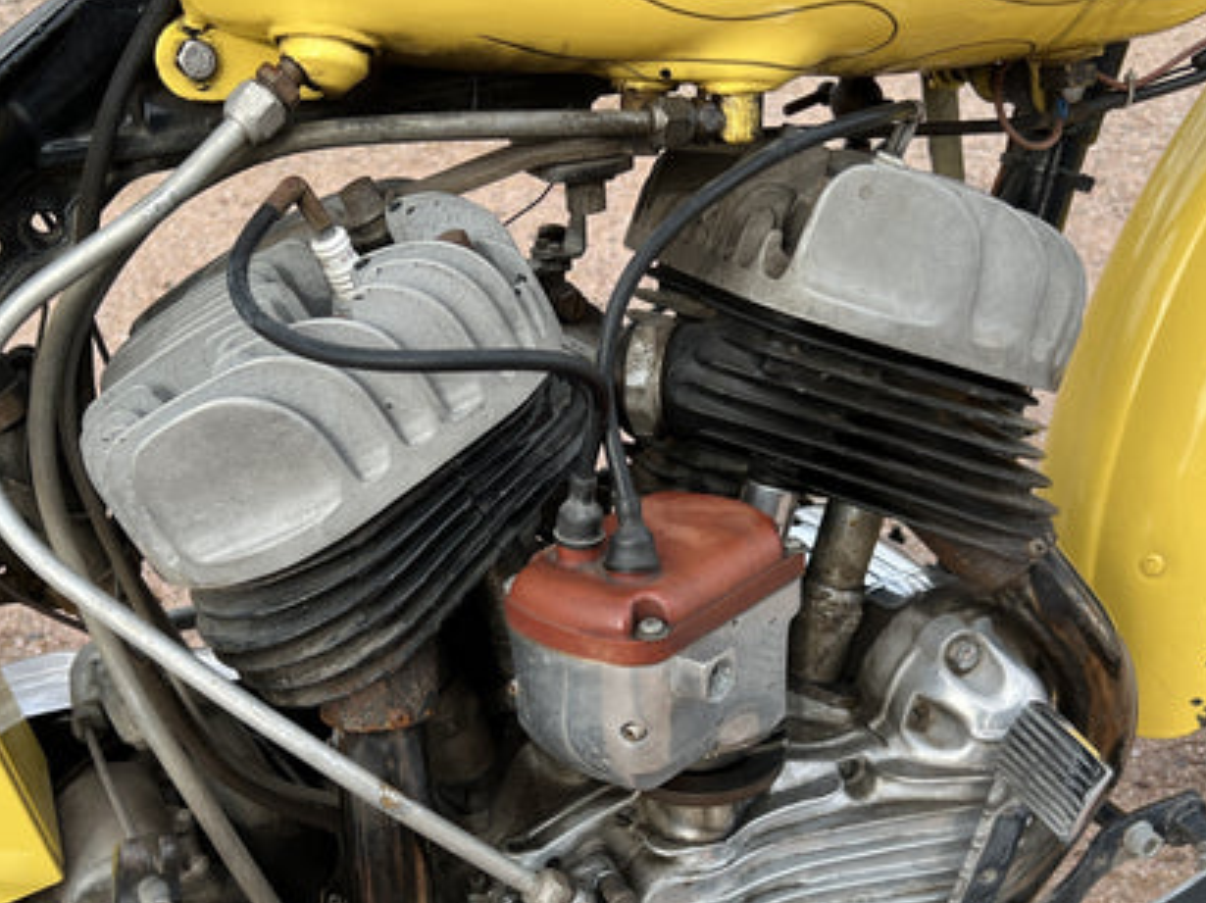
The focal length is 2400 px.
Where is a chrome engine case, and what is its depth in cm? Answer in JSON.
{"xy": [822, 816], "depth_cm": 118.4}
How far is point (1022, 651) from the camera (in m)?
1.214
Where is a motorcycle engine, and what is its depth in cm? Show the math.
Location: (683, 654)
Edge pixels: (92, 407), (1028, 645)
Apparent size = √((1028 - 92)² + (645 - 407)²) = 966 px
Physical size ≈ 43.2 cm
Distance from the camera = focal length · physical size / apparent size = 2400 · 43.2 / 966 = 107.3 cm
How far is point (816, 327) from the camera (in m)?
1.078
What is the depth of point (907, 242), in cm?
105.3
